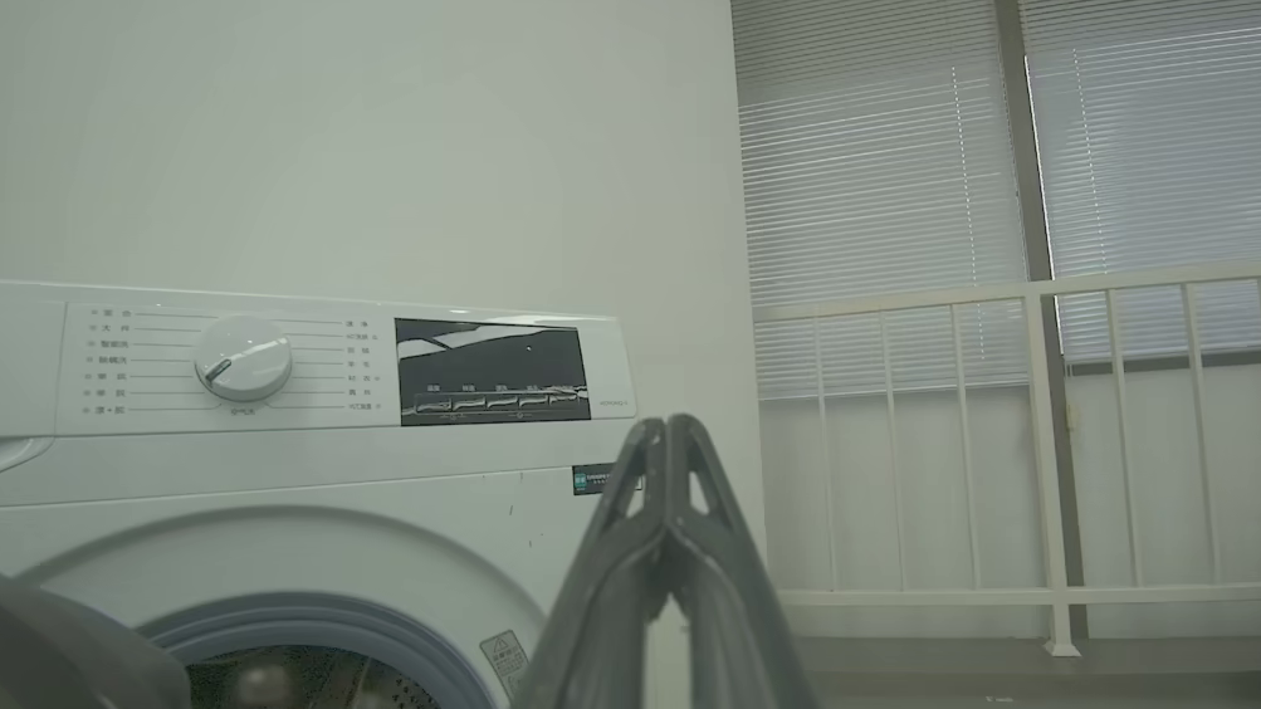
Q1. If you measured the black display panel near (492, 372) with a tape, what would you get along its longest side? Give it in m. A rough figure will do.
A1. Probably 0.14 meters.

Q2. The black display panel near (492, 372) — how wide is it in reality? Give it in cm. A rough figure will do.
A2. 8 centimeters

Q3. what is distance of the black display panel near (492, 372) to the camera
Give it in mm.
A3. Approximately 494 millimeters.

